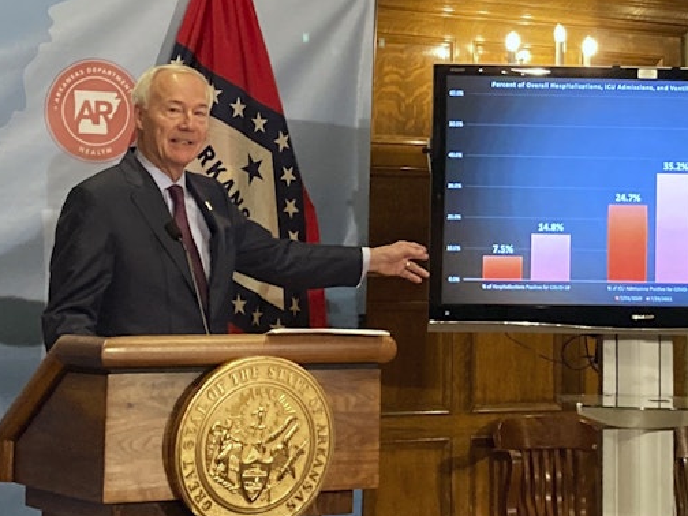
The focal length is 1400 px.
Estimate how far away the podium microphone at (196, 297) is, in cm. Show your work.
Edge pixels: (171, 219), (203, 332)
Actual span parallel to the image plane ≈ 26.9 cm
Apparent span = √((203 − 171)² + (332 − 219)²) = 117 px
Depth = focal length × actual span ÷ apparent span = 1400 × 26.9 ÷ 117 = 321.9 cm
